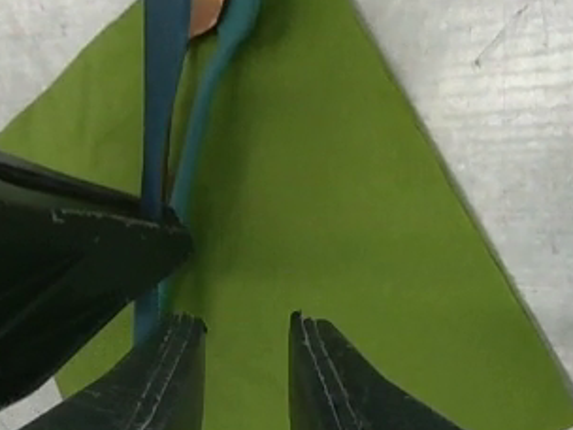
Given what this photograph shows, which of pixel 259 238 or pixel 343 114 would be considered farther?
pixel 259 238

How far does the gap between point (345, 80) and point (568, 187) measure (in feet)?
0.25

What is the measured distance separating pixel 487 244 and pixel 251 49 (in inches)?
4.10

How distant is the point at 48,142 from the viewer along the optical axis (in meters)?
0.32

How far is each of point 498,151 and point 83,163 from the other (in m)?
0.17

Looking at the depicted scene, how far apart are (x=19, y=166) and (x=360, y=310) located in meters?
0.12

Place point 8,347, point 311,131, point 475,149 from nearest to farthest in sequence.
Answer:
1. point 8,347
2. point 475,149
3. point 311,131

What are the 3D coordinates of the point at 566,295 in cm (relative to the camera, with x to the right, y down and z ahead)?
(8.0, 2.3, 21.6)

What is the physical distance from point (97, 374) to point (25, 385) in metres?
0.11

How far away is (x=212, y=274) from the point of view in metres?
0.28

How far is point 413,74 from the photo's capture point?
9.21 inches

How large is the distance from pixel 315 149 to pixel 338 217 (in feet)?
0.08

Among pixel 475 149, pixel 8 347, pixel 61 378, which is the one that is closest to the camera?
pixel 8 347

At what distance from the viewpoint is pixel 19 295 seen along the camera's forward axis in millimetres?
198

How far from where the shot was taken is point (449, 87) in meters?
0.23

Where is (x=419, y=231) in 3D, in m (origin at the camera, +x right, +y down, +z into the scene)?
(0.041, 0.005, 0.235)

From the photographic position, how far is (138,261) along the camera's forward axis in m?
0.23

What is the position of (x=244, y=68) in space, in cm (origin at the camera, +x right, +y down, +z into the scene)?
(-1.5, -5.1, 26.3)

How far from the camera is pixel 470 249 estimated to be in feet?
0.75

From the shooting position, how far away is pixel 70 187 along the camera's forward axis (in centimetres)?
22.0

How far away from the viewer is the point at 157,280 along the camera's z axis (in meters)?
0.23

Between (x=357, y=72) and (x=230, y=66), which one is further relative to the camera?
(x=230, y=66)

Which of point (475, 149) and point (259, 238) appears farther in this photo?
point (259, 238)
